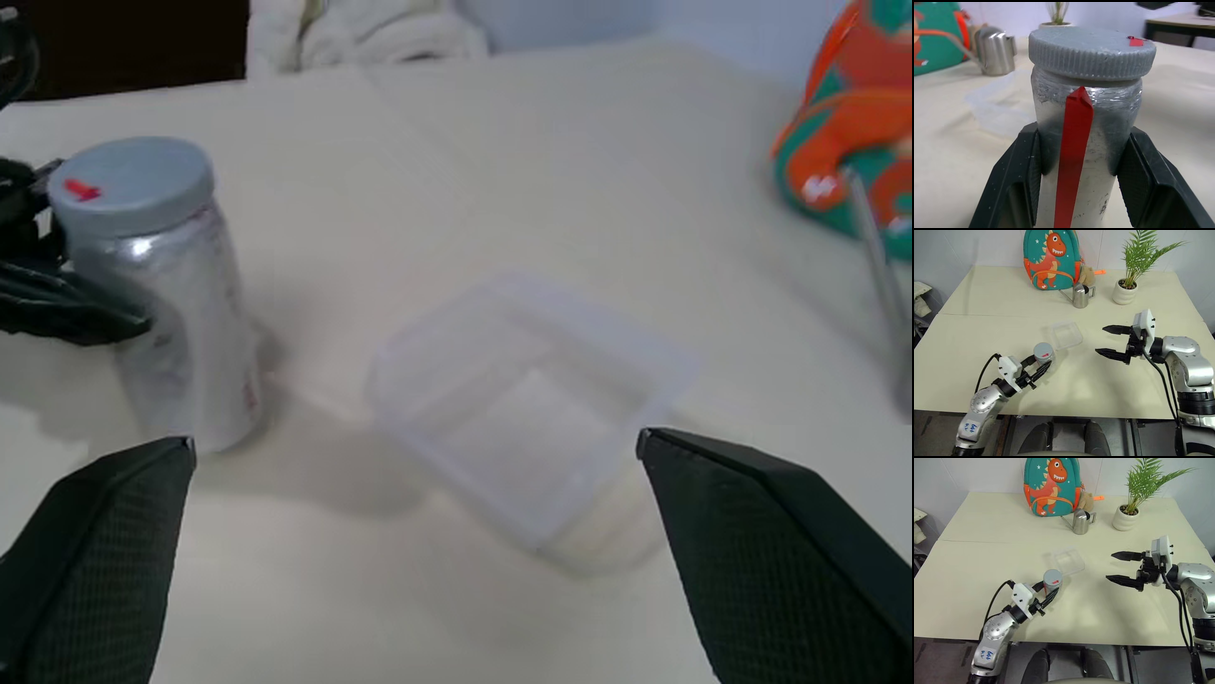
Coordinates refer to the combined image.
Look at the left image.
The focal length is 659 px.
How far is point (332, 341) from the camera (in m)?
0.349
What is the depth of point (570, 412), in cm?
31.2
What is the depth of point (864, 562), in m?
0.062
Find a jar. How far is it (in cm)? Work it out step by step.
Pixel: (179, 314)
Opposite edges: (117, 143), (216, 450)
Size in the image = √((216 − 117)² + (450 − 143)²) = 323 px
Actual size ≈ 12.5 cm
Distance from the camera = focal length × actual size / size in the image = 659 × 12.5 / 323 = 25.5 cm
